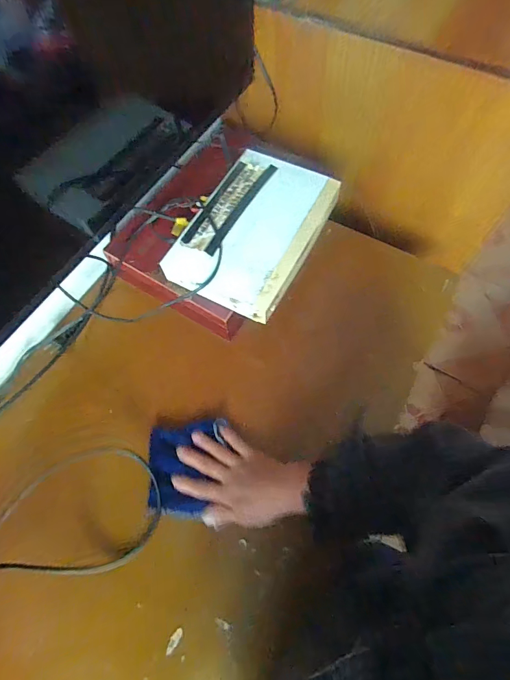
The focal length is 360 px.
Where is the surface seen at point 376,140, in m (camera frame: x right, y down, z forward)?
(0.192, -0.315, 0.571)

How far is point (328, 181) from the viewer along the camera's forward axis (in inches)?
22.03

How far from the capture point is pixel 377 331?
0.59 meters

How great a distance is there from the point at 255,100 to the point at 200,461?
2.029 feet

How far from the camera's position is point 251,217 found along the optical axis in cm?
53.3

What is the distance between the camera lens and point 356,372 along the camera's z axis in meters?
0.56

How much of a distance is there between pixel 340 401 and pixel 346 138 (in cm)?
43.2

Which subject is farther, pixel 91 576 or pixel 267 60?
pixel 267 60

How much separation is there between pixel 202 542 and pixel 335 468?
0.22 m

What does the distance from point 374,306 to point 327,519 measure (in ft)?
1.19

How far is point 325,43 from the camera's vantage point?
1.699 ft

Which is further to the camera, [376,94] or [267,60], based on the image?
[267,60]

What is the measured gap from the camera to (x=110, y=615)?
441mm

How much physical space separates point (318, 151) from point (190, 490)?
59.9 centimetres

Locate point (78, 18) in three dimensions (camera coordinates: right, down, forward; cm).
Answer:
(-36.9, -67.4, 75.9)

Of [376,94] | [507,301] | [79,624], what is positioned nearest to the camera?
[79,624]

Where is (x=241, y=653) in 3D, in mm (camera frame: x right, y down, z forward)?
(-16, 370, 427)

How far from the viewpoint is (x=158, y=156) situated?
0.60 metres

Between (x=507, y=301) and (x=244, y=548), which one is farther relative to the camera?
(x=507, y=301)

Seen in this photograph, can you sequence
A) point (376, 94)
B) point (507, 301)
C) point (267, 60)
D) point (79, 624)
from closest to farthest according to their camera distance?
point (79, 624)
point (376, 94)
point (267, 60)
point (507, 301)

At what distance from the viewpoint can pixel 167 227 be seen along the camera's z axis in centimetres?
58.1

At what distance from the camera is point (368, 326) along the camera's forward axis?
0.60 m

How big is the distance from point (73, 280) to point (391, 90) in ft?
1.93
